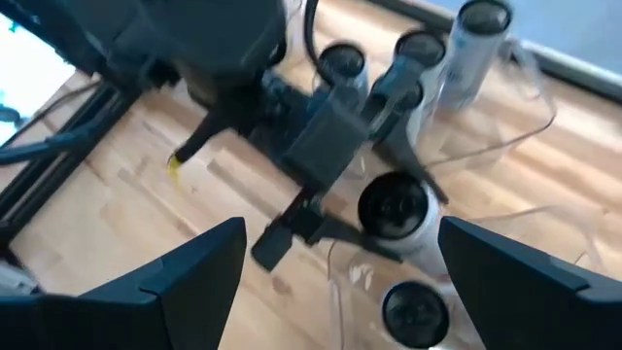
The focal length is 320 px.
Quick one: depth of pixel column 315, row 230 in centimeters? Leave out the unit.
22.0
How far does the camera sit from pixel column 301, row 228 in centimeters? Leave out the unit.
22.2
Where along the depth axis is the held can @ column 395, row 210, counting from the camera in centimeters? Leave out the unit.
22.6
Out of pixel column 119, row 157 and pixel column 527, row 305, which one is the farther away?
pixel column 119, row 157
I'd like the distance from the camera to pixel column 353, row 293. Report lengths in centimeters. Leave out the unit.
42.2
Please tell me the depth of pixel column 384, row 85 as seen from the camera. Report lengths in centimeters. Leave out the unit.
22.1
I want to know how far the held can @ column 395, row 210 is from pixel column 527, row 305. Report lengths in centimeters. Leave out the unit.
15.8
